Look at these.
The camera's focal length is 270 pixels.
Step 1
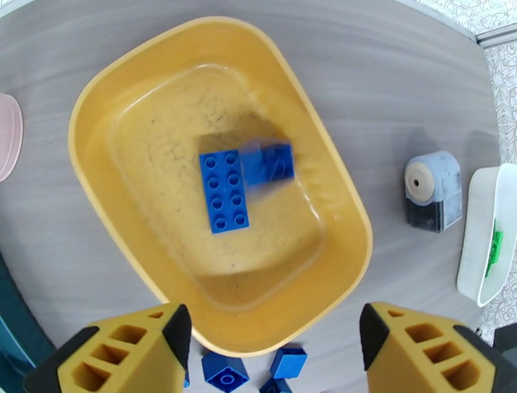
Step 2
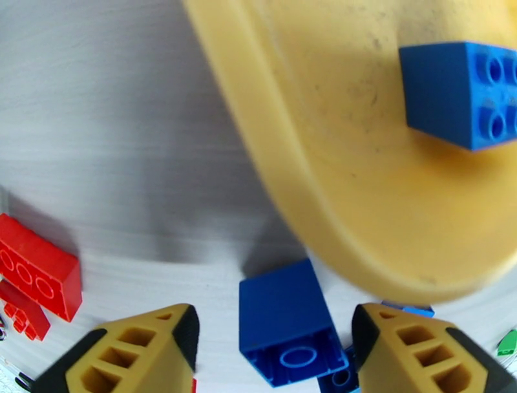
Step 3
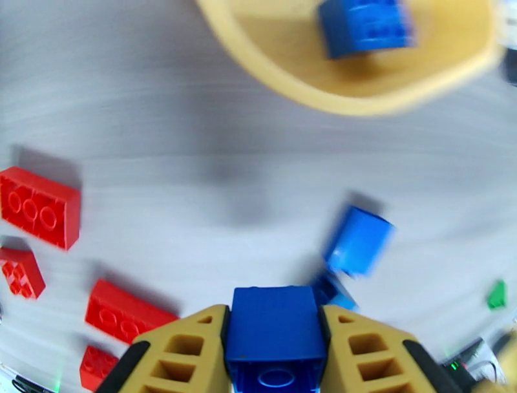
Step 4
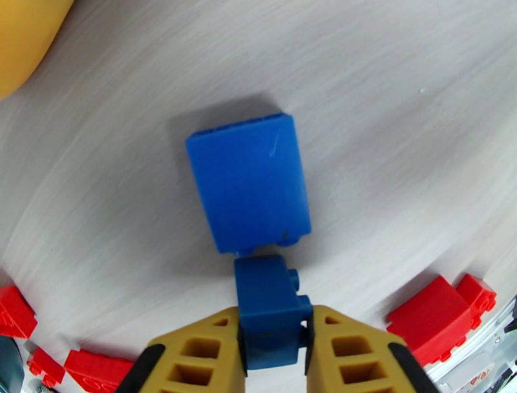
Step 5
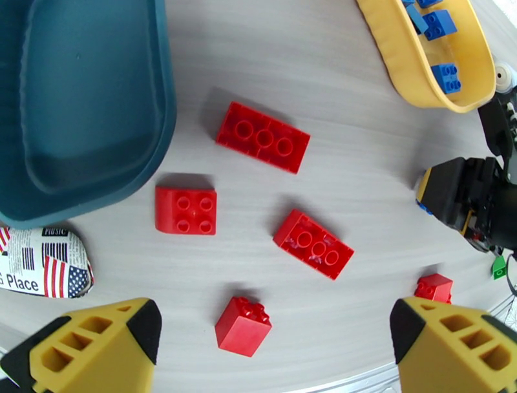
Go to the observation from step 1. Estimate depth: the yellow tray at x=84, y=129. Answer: Somewhere near 6.1 inches.
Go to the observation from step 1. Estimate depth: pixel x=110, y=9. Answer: It's 7.3 inches away.
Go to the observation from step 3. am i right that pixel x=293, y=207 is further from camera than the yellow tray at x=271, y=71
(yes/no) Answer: Yes
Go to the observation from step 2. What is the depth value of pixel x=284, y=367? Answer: It's 3.4 inches away.
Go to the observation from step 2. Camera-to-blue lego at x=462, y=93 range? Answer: I'd say 2.3 inches.
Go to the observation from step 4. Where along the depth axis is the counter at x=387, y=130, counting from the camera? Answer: Around 3.6 inches.
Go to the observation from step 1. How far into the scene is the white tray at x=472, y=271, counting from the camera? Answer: I'd estimate 12.4 inches.
